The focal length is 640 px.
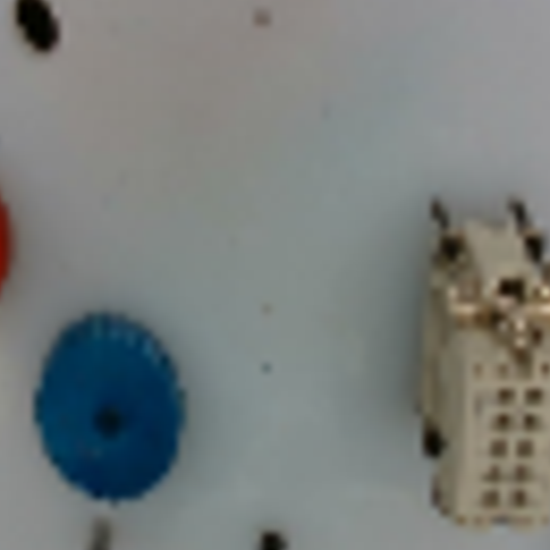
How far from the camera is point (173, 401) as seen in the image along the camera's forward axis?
0.315 m

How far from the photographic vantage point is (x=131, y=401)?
12.35 inches

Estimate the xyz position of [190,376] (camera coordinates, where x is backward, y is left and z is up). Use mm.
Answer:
(-319, 43, -51)

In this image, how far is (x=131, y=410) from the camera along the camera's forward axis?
0.315 m

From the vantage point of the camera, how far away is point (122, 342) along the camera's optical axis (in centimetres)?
30.7

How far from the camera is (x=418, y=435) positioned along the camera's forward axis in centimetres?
33.1

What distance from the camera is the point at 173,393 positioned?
315 mm

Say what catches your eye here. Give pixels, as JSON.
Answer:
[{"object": "blue gear", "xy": [105, 410]}]

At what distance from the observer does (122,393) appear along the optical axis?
0.312 metres

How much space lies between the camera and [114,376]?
310 mm
